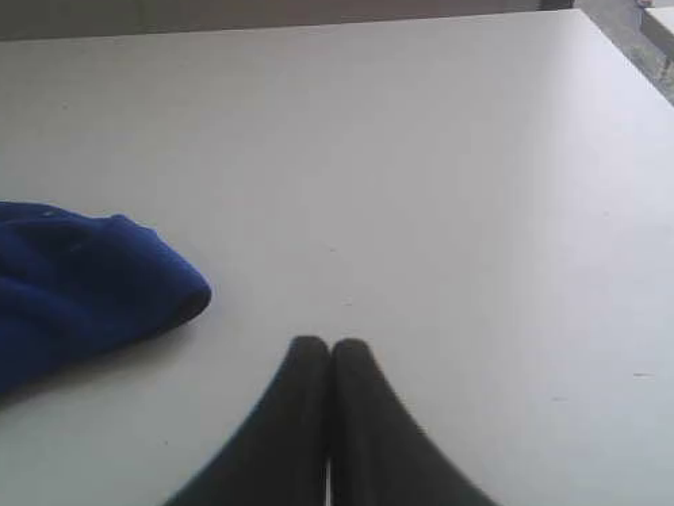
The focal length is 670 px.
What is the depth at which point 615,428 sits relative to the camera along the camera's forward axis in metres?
0.30

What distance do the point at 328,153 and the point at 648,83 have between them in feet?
0.94

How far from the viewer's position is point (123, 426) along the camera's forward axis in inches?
12.22

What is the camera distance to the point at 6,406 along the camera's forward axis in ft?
1.06

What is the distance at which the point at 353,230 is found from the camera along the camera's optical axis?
0.42 meters

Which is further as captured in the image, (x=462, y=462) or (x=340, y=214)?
(x=340, y=214)

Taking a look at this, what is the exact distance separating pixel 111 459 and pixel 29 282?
0.368ft

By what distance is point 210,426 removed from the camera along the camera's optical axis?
0.31 m

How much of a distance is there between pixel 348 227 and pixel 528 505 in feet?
0.66

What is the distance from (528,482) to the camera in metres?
0.28

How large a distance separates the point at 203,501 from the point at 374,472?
0.02 metres

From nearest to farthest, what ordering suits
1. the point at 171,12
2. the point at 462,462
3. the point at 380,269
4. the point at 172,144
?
the point at 462,462 → the point at 380,269 → the point at 172,144 → the point at 171,12

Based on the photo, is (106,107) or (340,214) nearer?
(340,214)

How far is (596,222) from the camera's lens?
1.358 feet

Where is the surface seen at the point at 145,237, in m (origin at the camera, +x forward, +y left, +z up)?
(0.362, 0.104, 0.009)

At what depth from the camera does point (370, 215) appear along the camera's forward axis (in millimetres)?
430

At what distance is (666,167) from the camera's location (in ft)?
1.50

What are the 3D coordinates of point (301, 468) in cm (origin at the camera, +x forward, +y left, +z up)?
(7.8, 0.4, -2.5)

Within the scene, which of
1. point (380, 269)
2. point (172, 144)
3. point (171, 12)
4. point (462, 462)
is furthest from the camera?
point (171, 12)

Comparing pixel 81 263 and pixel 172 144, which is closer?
pixel 81 263

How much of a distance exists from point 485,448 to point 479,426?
0.036 ft

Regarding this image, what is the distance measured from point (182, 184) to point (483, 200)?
209mm

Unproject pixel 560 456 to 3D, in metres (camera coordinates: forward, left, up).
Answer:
(0.288, -0.094, -0.085)
